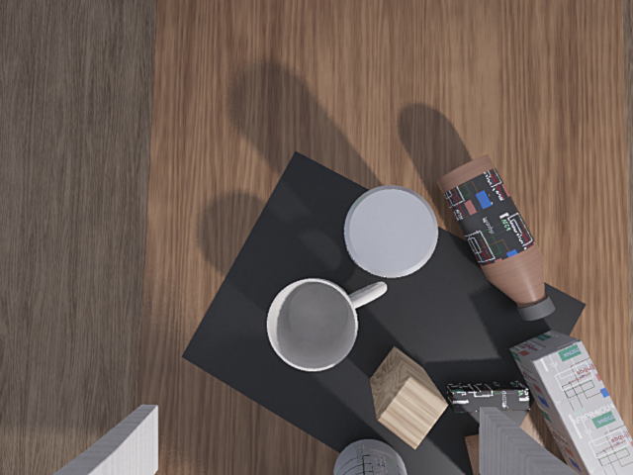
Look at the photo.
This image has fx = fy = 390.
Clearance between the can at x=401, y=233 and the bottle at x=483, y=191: 0.036 m
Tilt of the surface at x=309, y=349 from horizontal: 81 degrees
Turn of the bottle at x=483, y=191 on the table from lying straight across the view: 64 degrees
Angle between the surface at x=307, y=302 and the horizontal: 0 degrees
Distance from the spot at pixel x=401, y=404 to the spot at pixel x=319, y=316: 0.135 m
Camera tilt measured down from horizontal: 84 degrees
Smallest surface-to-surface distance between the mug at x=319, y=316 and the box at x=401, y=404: 0.044 m
